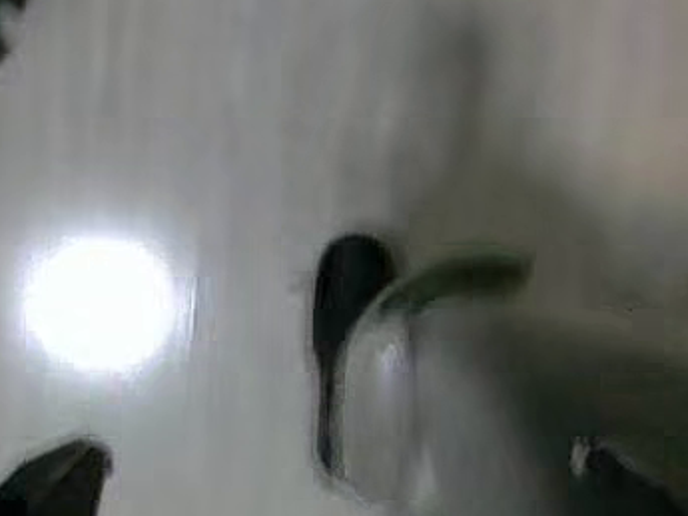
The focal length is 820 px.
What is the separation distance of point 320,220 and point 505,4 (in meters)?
0.204

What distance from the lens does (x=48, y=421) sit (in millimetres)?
596

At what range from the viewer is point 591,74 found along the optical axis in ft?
2.052

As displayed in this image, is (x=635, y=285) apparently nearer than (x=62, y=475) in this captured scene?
No

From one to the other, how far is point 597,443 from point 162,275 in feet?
1.685

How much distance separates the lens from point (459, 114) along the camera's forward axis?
61.6cm

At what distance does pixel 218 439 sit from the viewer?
2.012ft

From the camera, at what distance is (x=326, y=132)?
23.88 inches

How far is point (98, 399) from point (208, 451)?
3.65 inches

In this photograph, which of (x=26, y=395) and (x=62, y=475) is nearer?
(x=62, y=475)

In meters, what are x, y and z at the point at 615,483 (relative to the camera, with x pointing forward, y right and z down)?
(0.105, 0.035, 0.029)

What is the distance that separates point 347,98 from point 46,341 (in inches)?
11.24

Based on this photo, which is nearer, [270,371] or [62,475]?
[62,475]

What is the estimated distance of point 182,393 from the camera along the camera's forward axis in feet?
1.994

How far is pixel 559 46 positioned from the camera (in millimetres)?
622

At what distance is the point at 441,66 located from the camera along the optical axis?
61.2 cm

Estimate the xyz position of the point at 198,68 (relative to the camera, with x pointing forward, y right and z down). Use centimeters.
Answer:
(59.4, -10.5, -13.5)

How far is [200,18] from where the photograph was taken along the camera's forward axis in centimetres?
59.2

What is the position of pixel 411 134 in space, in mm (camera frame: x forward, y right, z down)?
(613, 49, -89)

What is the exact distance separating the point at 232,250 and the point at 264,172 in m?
0.062

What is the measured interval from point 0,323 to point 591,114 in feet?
1.520
